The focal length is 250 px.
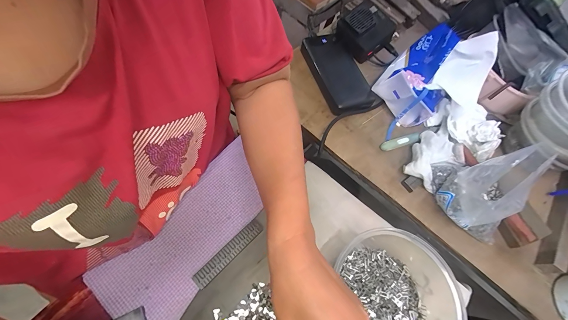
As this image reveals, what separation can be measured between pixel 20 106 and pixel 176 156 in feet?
0.397

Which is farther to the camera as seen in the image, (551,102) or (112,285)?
(551,102)

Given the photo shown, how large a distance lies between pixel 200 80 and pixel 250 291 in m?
0.246

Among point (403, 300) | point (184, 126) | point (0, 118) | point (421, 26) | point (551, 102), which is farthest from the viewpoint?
point (421, 26)

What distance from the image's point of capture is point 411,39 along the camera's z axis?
50.9cm

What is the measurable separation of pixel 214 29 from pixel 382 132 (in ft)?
0.966

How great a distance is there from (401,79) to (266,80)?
215mm

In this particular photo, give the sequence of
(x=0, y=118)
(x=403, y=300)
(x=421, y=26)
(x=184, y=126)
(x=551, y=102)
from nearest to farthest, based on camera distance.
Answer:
(x=0, y=118)
(x=184, y=126)
(x=403, y=300)
(x=551, y=102)
(x=421, y=26)

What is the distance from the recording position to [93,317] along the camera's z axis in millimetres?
279

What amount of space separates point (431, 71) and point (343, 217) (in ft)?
0.821

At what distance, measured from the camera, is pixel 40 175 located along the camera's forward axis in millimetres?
164

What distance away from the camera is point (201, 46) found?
210 mm

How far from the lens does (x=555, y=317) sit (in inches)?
11.85

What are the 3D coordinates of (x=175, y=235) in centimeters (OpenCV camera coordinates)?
(-14.1, 9.8, 32.4)

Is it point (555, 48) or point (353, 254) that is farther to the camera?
point (555, 48)

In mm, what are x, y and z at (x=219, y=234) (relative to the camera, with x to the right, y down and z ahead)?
(-86, 99, 332)

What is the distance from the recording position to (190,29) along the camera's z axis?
0.197m

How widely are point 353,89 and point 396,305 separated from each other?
299 mm

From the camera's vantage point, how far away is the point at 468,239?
1.106 ft

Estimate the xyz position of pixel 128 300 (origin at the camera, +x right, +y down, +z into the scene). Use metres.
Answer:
(-0.180, 0.162, 0.288)

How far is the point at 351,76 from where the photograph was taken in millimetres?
411

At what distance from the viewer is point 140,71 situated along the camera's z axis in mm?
183

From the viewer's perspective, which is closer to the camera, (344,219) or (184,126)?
(184,126)
